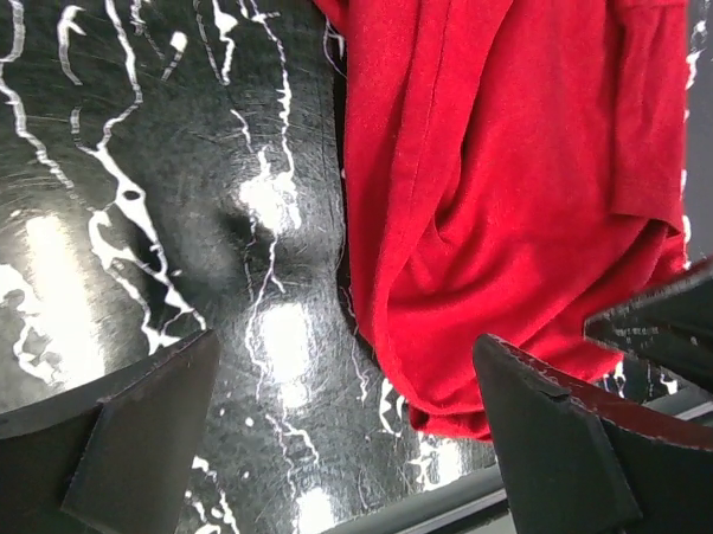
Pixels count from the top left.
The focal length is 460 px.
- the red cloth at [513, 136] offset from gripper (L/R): 84 millimeters right
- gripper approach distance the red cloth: 130 millimeters
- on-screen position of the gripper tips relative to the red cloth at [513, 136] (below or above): below
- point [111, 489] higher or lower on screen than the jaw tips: lower
